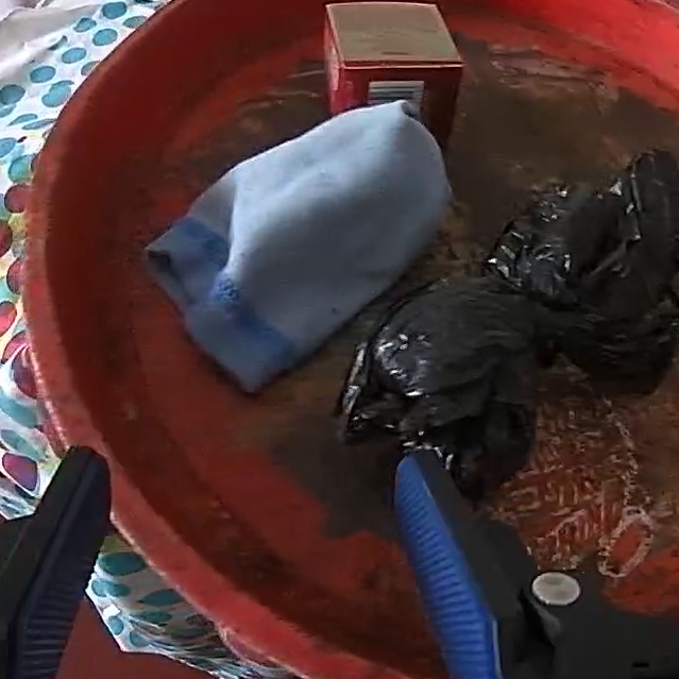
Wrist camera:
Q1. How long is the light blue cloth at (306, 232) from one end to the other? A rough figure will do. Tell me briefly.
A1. The estimated length of the light blue cloth at (306, 232) is 10 cm.

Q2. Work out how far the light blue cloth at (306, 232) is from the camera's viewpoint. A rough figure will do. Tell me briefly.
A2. The light blue cloth at (306, 232) sits 19 cm from the camera.

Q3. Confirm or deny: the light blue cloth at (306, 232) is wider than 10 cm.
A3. nope

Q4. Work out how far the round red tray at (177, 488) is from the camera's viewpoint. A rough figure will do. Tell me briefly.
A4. The depth of the round red tray at (177, 488) is 18 cm.

